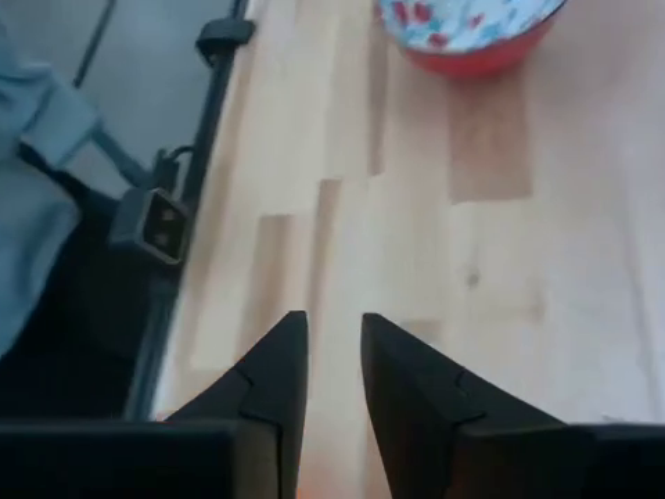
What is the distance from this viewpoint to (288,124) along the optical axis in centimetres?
35.3

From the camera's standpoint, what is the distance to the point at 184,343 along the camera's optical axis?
0.298 m

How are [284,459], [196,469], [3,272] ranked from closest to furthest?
[196,469], [284,459], [3,272]

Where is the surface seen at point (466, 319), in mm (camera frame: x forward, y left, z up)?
(254, -72, -38)

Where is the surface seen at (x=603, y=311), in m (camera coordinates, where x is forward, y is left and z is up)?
(0.237, -0.135, -0.031)

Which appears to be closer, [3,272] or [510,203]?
[510,203]

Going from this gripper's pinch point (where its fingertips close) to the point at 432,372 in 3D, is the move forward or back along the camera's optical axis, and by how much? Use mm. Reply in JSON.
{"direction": "back", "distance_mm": 34}

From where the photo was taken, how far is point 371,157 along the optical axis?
317 mm

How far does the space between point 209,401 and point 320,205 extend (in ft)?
0.838

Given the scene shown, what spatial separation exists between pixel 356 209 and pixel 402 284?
0.062 metres

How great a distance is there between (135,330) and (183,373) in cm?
5.8

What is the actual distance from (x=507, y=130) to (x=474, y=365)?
15.0 centimetres

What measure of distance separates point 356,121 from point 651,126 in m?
0.176

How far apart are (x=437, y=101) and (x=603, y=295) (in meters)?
0.163

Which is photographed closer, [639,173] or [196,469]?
[196,469]

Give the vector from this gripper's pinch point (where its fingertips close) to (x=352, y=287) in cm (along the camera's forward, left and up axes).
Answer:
(17.1, -1.2, -0.4)

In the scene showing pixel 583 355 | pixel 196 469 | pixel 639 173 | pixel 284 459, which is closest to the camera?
pixel 196 469

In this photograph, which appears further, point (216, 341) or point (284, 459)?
point (216, 341)

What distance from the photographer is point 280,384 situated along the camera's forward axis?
69mm

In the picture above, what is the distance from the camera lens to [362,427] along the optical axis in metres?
0.245

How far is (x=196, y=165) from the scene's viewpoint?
36.2cm

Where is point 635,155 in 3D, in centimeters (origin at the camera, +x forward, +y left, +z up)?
(26.6, -16.8, 5.2)

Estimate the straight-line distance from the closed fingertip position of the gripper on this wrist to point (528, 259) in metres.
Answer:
0.184

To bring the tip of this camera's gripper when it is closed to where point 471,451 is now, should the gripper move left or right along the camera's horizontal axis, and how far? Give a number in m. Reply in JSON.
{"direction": "right", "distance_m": 0.017}

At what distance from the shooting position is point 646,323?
0.230 m

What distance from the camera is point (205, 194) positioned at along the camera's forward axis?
0.348 m

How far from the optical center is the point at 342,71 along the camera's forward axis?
35.9cm
